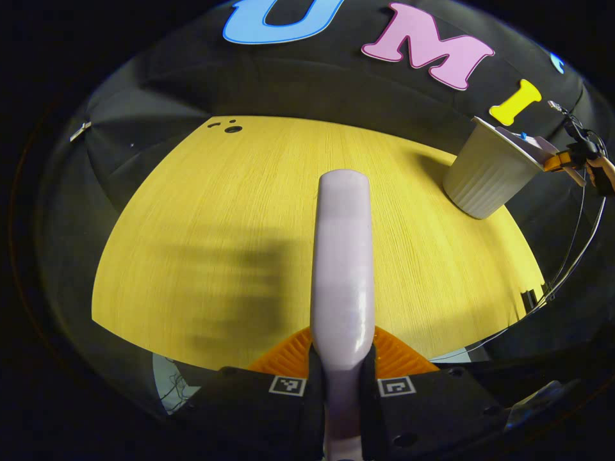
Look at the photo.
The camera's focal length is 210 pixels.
Prompt: Does point (223, 171) lie farther from the camera than point (257, 228)? Answer yes or no.
Response: Yes.

Prompt: Does point (469, 257) lie farther from the camera than point (419, 311)? Answer yes or no.
Response: Yes.

Prompt: Does point (429, 203) lie farther from the camera than point (419, 260)? Answer yes or no.
Response: Yes.

